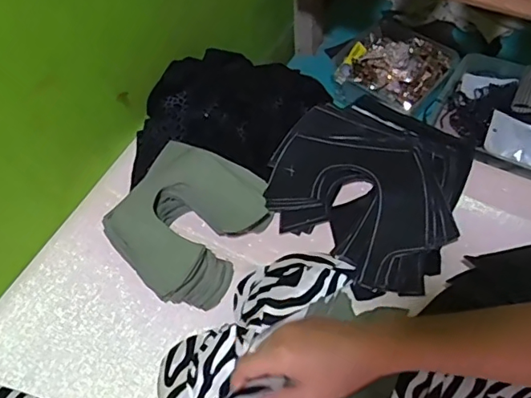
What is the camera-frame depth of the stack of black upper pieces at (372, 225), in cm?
60.4
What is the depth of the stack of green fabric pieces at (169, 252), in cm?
58.3
